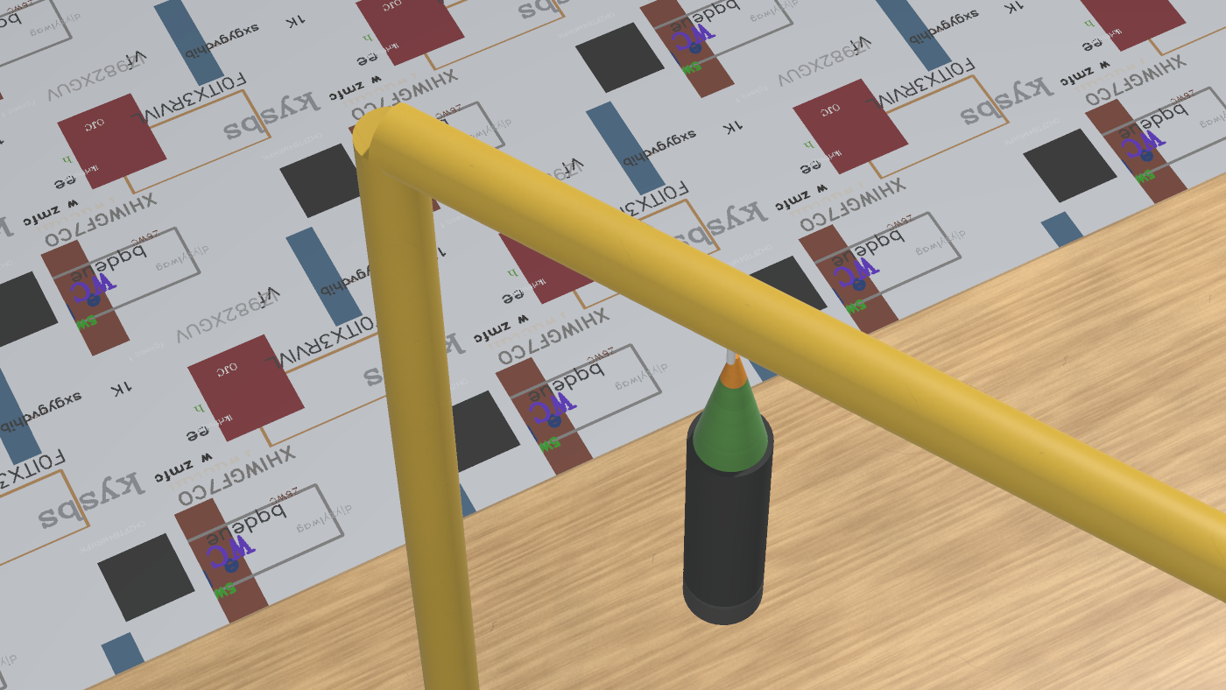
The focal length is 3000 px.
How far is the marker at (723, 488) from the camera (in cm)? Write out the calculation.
Real size ≈ 1.5 cm
Opposite edges: (686, 488), (770, 490)
Size in the image = √((770 − 686)² + (490 − 488)²) = 84 px
Distance from the camera = focal length × real size / size in the image = 3000 × 1.5 / 84 = 53.6 cm
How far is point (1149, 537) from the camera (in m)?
0.475
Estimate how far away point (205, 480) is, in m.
1.982
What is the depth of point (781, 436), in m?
1.028
